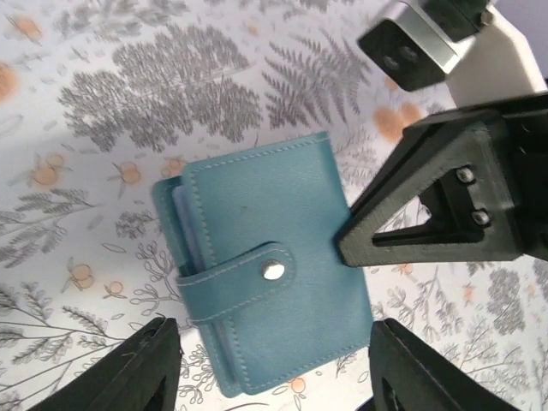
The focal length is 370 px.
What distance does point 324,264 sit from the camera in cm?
16.9

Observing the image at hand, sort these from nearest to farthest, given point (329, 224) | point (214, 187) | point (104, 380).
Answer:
point (104, 380) < point (214, 187) < point (329, 224)

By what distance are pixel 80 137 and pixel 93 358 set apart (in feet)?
0.429

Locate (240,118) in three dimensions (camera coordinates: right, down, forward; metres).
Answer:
(-0.027, -0.068, 0.290)

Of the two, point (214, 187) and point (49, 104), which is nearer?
point (214, 187)

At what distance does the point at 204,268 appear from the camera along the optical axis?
5.84 inches

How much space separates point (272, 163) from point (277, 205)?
0.018 m

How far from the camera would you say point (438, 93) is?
431mm

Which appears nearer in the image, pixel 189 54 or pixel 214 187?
pixel 214 187

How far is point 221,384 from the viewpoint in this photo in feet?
0.531

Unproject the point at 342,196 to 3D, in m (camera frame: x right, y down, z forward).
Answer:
(0.031, -0.004, 0.173)

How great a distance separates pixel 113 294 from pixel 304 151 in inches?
5.32

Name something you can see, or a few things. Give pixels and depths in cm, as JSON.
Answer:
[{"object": "snap", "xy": [273, 271], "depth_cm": 15.5}]

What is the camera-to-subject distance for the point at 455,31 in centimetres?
15.6

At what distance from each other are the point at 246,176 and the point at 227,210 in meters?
0.016

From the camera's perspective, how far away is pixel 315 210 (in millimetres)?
165

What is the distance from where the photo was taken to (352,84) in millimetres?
366

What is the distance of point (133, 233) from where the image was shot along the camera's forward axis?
0.734 feet
